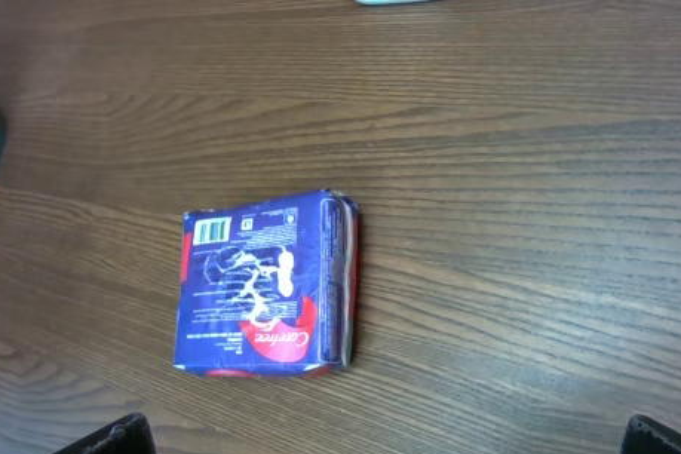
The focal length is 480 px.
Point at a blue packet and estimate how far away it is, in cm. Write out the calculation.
Location: (267, 251)
Edges: (261, 374), (272, 200)
Size in pixels = √((272 - 261)² + (374 - 200)²) = 174 px
Real size ≈ 11.7 cm
Depth = focal length × real size / size in pixels = 480 × 11.7 / 174 = 32.3 cm
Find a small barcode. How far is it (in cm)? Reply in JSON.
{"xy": [212, 229], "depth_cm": 34.7}
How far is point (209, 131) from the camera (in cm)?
45.2
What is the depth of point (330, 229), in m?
0.32
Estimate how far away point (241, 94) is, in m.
0.45
